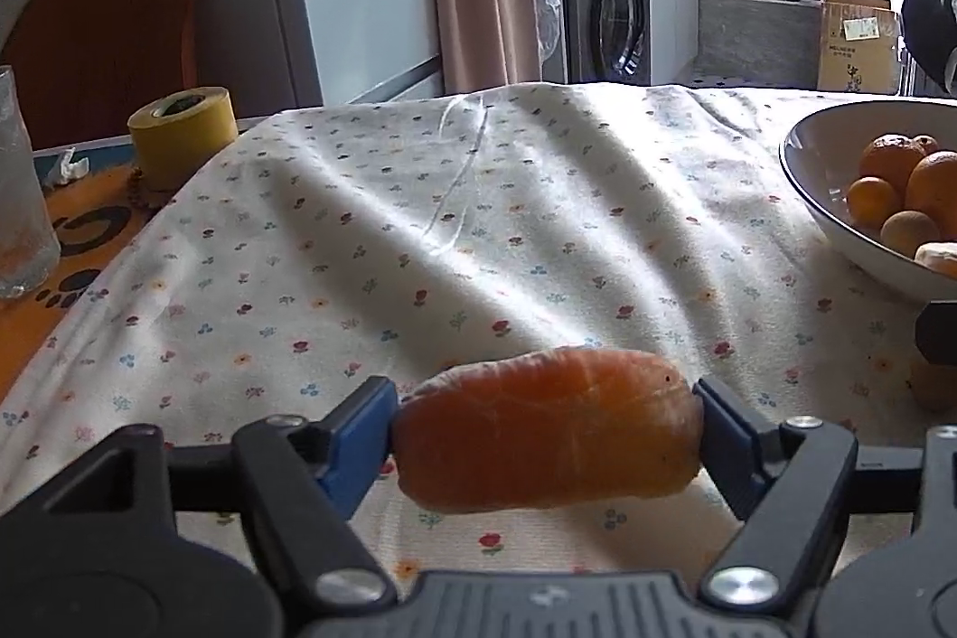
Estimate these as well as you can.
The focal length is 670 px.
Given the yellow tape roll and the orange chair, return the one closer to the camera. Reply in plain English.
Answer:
Looks like the yellow tape roll.
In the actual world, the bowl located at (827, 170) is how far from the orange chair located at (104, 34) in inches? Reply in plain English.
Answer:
Around 41.2 inches, point to point.
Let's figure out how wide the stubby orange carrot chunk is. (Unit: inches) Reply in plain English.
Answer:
Close to 1.3 inches.
